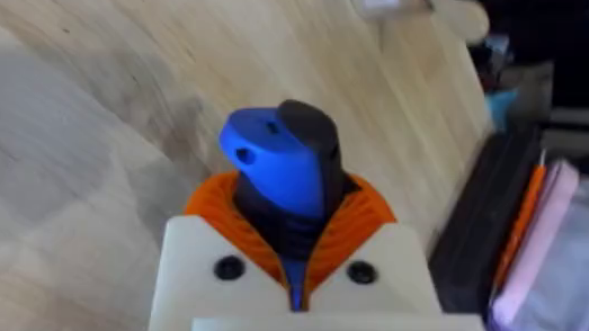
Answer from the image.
distance from camera to the screwdriver at (277, 167)? In cm, please. A rough figure will do. Return JSON.
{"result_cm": 15}
distance camera the point at (363, 23)
In cm, please. A rough figure will do. Return JSON.
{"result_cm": 37}
Which lies at a shorter distance from the camera: the point at (409, 54) or the point at (231, 330)? Return JSON.
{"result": "point at (231, 330)"}
Is it the point at (320, 46) or the point at (19, 37) that's closer to the camera? Return JSON.
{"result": "point at (19, 37)"}
